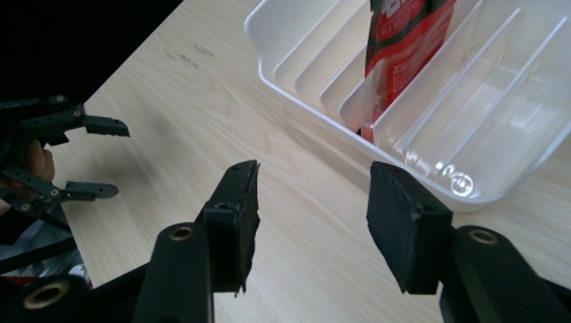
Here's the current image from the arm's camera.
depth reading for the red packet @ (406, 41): 17.2 cm.
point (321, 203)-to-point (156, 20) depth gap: 31.7 cm.
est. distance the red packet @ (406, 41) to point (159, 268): 17.6 cm.
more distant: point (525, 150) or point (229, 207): Point (525, 150).
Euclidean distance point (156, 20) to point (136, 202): 40.6 cm.
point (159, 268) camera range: 5.7 cm.
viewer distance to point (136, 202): 34.4 cm.
